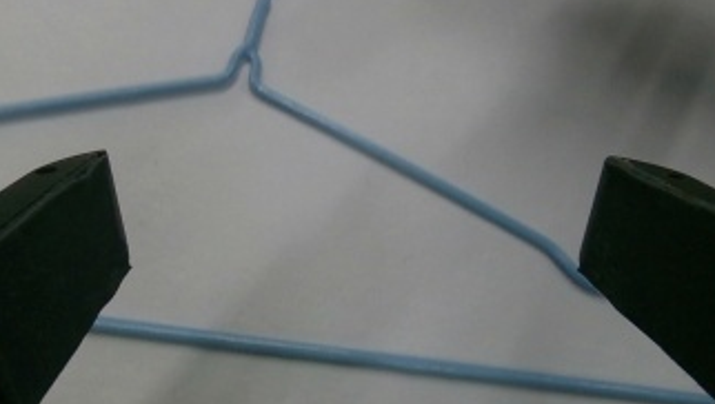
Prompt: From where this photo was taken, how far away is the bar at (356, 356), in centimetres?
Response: It's 14.6 cm away.

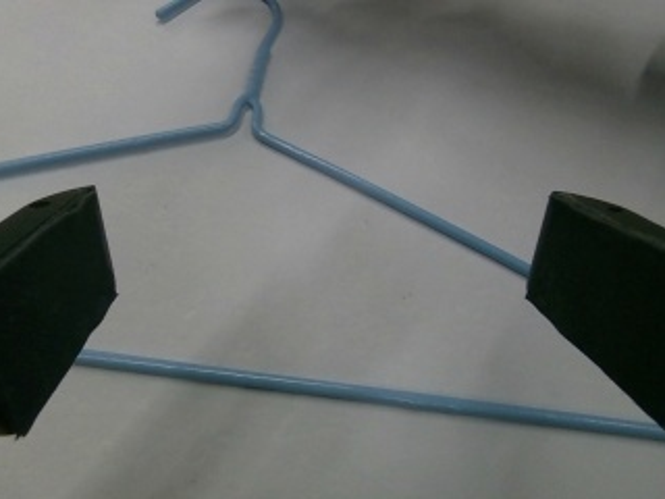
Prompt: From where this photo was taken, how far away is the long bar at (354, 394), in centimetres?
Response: It's 14.3 cm away.

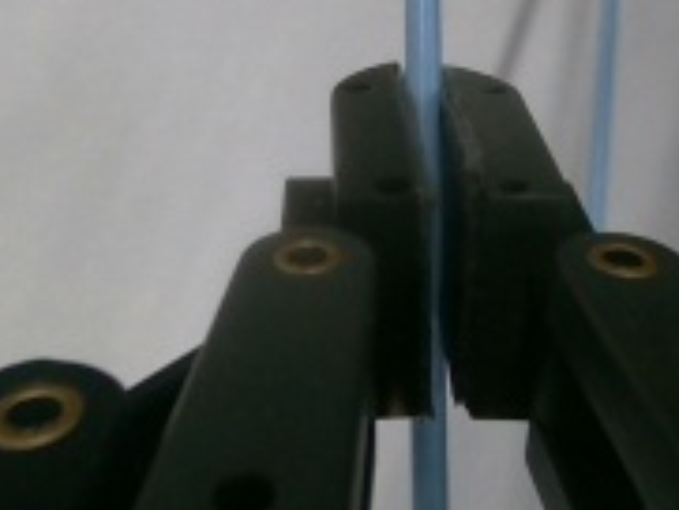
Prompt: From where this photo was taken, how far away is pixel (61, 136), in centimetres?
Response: It's 23.9 cm away.

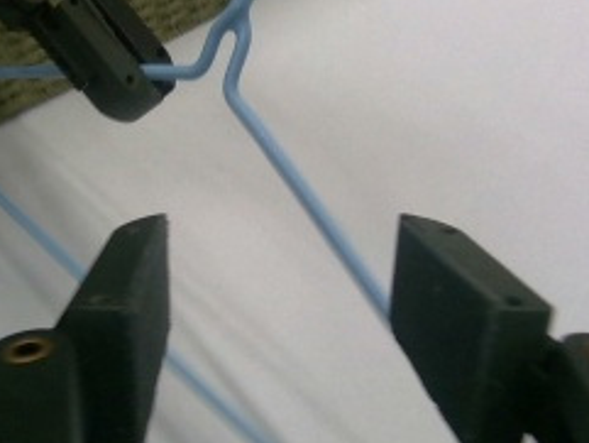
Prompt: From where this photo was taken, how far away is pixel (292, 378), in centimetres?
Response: It's 25.6 cm away.

